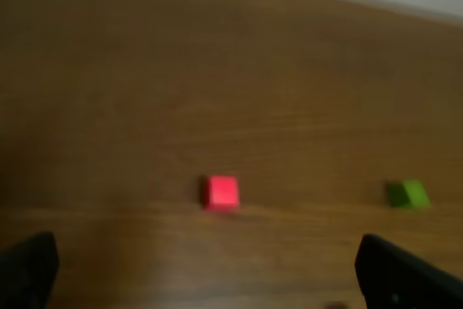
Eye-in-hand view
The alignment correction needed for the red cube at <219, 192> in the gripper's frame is 5 millimeters right and 102 millimeters down.
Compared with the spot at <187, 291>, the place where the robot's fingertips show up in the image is higher.
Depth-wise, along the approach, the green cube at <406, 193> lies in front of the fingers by 228 millimeters.
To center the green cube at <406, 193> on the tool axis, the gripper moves 217 millimeters right and 140 millimeters down.
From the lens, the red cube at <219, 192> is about 291 millimeters away.
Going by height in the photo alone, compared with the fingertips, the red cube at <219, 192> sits higher.
